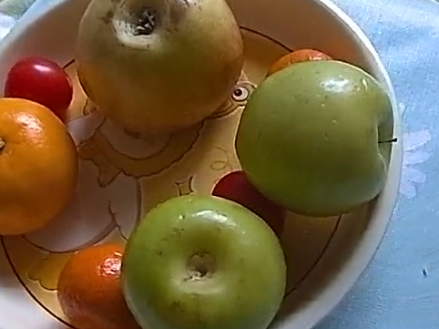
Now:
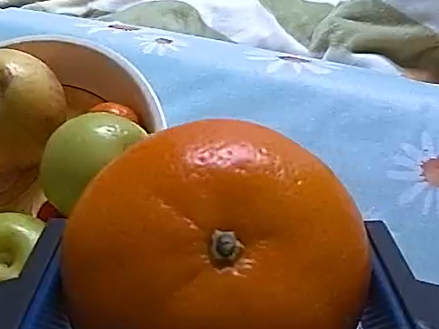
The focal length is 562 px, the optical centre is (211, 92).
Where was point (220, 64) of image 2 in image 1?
[416, 16]
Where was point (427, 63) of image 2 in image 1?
out of view
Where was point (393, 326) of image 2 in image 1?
on the gripper
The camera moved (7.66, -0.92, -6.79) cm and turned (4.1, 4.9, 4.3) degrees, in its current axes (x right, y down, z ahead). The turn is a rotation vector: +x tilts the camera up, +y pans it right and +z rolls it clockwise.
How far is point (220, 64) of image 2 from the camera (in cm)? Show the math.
Same point in image 1: (416, 16)
Lens distortion: too large to triangulate
Estimated depth ≈ 35.6 cm
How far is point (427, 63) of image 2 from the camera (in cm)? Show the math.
Same point in image 1: out of view, so can't triangulate
Estimated depth ≈ 52.2 cm
